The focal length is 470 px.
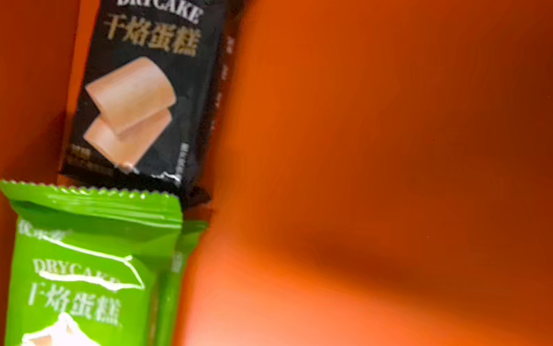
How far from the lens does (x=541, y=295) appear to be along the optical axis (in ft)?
0.505

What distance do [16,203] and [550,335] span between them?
0.167 meters

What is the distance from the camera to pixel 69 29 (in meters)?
0.151

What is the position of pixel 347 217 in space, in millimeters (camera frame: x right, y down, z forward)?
(22, 14, 156)

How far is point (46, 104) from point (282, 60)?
7.8 cm

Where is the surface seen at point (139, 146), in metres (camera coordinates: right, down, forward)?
(-0.043, -0.007, 0.141)

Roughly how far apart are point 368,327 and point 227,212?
2.27 inches

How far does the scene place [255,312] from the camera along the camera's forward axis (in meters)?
0.157

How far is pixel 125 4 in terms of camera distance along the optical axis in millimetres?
142

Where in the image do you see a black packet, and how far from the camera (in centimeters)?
(156, 44), 14.1 centimeters

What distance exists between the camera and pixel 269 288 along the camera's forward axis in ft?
0.515

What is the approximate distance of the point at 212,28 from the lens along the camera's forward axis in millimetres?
142

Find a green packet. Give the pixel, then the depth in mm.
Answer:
(83, 319), 130 mm

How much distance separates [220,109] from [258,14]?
3.0 centimetres

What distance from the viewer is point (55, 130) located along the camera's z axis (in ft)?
0.498

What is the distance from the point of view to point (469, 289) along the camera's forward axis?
0.155 m

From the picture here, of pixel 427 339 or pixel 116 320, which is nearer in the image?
pixel 116 320

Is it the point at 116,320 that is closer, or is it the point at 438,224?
the point at 116,320
